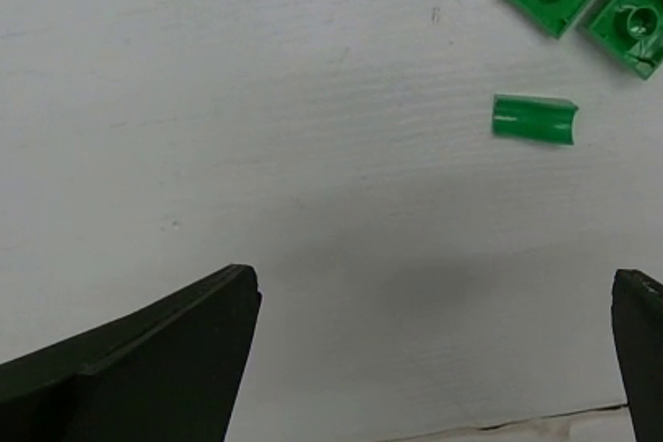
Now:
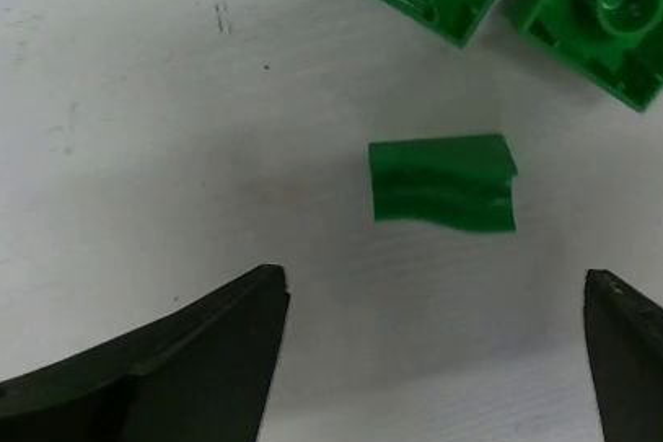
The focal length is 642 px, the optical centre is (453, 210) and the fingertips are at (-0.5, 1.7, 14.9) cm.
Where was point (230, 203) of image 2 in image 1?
[411, 117]
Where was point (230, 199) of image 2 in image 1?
[411, 115]
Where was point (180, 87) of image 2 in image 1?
[403, 47]
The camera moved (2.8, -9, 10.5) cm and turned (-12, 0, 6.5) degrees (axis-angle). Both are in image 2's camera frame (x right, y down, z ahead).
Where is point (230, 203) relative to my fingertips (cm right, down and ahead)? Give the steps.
Match in image 1: (411, 117)
Lens distortion: small
With the camera's turn undone = (411, 117) rotated by (12, 0, -6.5) degrees = (390, -21)
Disparity in y = -21 - 203 = -224 px
Pixels from centre = -21 - 210 = -231 px
Depth = (focal length * move down - pixels from centre * move ahead) / disparity = (642 * (-9) - (-231) * 10.5) / (-224) = (-5778 - (-2425.5)) / (-224) = -3352.5 / (-224) = 15.0 cm
Right of the camera = (x - centre x) * depth / focal length = (230 - 453) * 15.0 / 642 = -5.2 cm
Down from the camera = (y - centre y) * depth / focal length = (203 - 210) * 15.0 / 642 = -0.2 cm
Offset = (right, down, depth) - fingertips = (-5.2, -0.2, 15.0) - (-0.5, 1.7, 14.9) = (-4.7, -1.9, 0.1) cm
Between the fingers? maybe
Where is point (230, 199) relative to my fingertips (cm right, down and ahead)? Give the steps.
Match in image 1: (411, 115)
Lens distortion: small
With the camera's turn undone = (411, 115) rotated by (12, 0, -6.5) degrees = (390, -23)
Disparity in y = -23 - 199 = -222 px
Pixels from centre = -23 - 210 = -233 px
Depth = (focal length * move down - pixels from centre * move ahead) / disparity = (642 * (-9) - (-233) * 10.5) / (-222) = (-5778 - (-2446.5)) / (-222) = -3331.5 / (-222) = 15.0 cm
Right of the camera = (x - centre x) * depth / focal length = (230 - 453) * 15.0 / 642 = -5.2 cm
Down from the camera = (y - centre y) * depth / focal length = (199 - 210) * 15.0 / 642 = -0.3 cm
Offset = (right, down, depth) - fingertips = (-5.2, -0.3, 15.0) - (-0.5, 1.7, 14.9) = (-4.7, -2.0, 0.1) cm
Between the fingers? maybe
